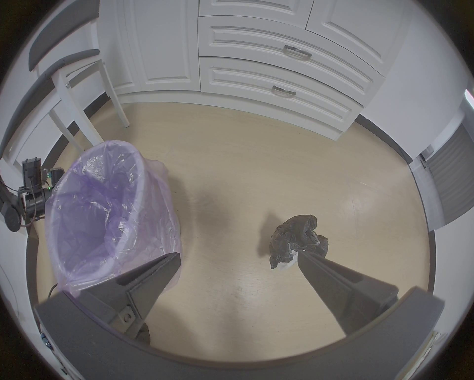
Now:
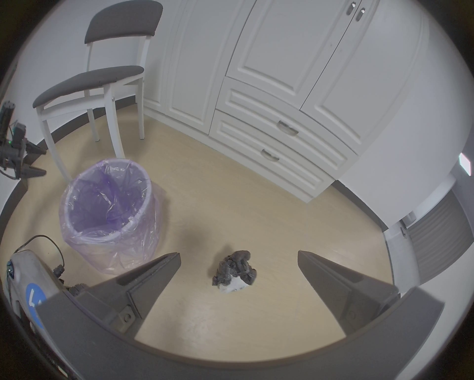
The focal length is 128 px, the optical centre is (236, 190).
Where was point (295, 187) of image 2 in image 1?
[320, 124]
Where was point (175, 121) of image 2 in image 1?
[157, 93]
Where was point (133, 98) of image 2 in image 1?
[105, 95]
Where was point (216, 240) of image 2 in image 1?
[255, 208]
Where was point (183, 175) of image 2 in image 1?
[187, 144]
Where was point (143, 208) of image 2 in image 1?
[138, 200]
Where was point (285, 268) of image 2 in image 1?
[337, 219]
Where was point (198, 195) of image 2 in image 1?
[214, 161]
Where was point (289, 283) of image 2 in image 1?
[344, 234]
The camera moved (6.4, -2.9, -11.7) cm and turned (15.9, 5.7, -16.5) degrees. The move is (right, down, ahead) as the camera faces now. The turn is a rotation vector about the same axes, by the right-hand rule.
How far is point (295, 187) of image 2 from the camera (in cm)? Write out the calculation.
In image 1: (320, 124)
Lens distortion: too large to triangulate
Depth by eye ≈ 78.1 cm
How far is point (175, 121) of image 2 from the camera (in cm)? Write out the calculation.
In image 1: (157, 93)
Lens distortion: too large to triangulate
Depth by eye ≈ 80.6 cm
